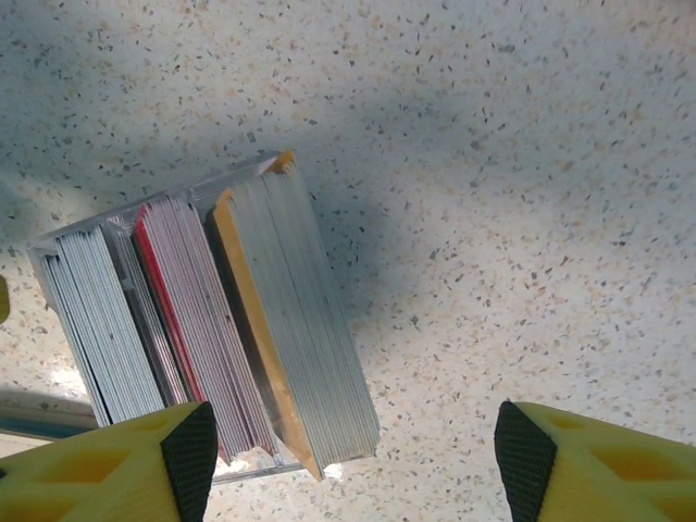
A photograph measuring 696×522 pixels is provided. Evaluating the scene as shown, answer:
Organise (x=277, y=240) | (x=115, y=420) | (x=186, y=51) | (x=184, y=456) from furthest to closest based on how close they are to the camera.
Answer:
(x=186, y=51)
(x=115, y=420)
(x=277, y=240)
(x=184, y=456)

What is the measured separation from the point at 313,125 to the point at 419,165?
0.051 meters

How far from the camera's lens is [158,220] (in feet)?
0.412

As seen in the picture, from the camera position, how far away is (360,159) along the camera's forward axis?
192 millimetres

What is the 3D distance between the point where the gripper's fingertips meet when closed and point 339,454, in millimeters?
34

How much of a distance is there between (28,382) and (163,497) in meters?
0.180

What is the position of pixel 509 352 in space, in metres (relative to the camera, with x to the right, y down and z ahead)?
(0.076, 0.041, 0.201)

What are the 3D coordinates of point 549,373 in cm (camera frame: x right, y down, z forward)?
(9.5, 5.2, 20.2)

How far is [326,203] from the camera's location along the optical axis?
7.63 inches

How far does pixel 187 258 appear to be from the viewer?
0.421 feet

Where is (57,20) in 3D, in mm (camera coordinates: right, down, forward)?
(-129, -108, 186)

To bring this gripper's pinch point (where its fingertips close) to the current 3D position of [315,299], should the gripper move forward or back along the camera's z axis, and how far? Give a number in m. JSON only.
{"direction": "forward", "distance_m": 0.024}

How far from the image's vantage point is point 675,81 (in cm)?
19.0

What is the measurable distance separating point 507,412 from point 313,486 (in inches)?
5.93

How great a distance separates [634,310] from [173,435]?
0.207 meters

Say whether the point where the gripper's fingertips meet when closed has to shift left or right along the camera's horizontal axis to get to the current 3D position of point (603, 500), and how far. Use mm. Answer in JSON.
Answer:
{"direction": "right", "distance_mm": 32}

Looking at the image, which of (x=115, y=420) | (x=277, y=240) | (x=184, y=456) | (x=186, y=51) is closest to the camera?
(x=184, y=456)

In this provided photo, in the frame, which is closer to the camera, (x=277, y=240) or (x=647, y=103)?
(x=277, y=240)

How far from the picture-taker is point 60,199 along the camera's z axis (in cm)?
19.4

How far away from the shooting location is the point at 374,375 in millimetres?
202

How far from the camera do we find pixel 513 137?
0.192 metres

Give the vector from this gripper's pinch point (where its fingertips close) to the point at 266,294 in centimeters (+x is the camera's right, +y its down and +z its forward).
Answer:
(-2.4, -2.7, 2.3)

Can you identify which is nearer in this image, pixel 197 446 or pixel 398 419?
pixel 197 446

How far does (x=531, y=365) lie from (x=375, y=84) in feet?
0.490

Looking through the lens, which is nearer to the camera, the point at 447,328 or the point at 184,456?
the point at 184,456

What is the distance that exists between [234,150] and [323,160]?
1.59 inches

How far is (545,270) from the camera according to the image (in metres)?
0.197
